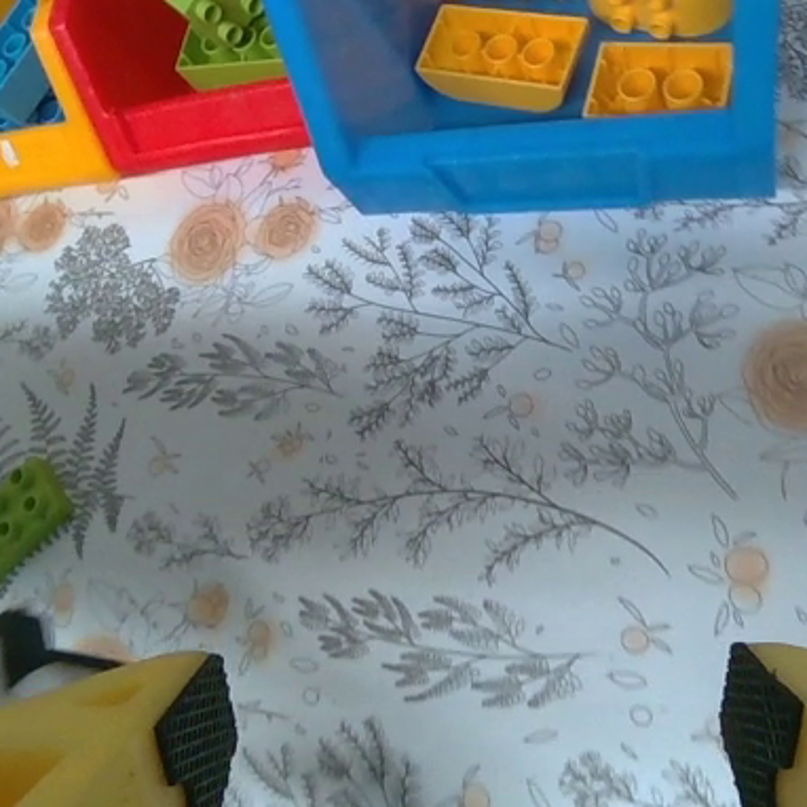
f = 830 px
If only the right half of the picture were kept, would the part of the red container located at 115,32 be cropped out?
=> yes
Would a small pan to the right move the red container located at 115,32 closer to the edge of the picture?
=> yes
